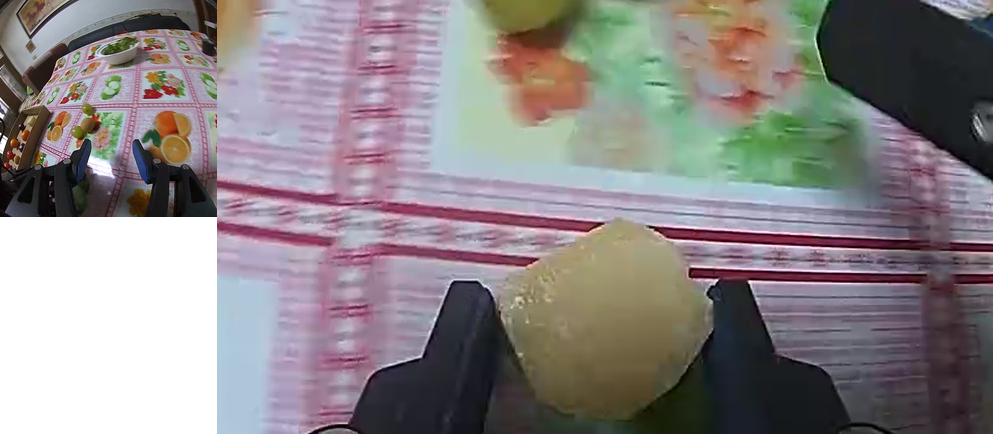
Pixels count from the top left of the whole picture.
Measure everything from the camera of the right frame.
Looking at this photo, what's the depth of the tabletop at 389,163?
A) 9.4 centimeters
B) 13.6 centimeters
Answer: B
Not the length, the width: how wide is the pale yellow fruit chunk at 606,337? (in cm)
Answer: 3.1 centimeters
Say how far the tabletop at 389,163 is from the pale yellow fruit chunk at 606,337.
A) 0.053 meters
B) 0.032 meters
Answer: A
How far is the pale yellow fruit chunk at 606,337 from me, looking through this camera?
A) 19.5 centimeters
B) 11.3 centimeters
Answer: B
